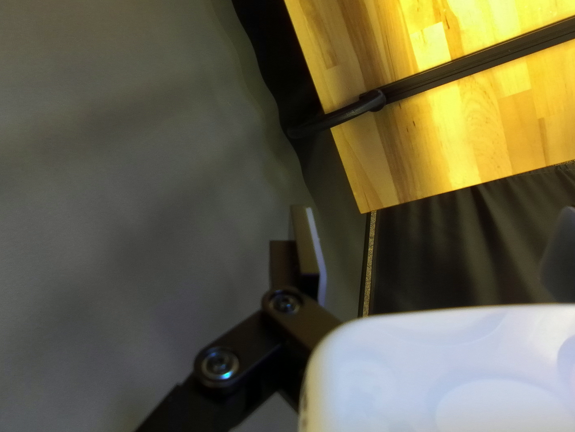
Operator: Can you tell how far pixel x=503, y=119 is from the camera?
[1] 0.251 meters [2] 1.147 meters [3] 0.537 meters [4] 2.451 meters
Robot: 3
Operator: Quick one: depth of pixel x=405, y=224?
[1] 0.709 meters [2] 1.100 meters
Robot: 1
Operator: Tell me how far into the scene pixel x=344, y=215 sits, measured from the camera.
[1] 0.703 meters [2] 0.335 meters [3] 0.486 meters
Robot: 1
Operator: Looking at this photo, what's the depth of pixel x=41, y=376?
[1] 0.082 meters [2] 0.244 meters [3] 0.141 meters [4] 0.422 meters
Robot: 2
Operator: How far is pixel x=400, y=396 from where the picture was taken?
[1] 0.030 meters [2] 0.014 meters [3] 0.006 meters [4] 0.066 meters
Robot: 4
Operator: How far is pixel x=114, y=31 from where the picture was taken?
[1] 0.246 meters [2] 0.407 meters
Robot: 2
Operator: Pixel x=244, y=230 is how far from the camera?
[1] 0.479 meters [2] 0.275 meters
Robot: 1
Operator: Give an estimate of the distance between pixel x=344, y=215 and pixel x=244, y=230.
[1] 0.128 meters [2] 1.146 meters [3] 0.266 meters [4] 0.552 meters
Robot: 3
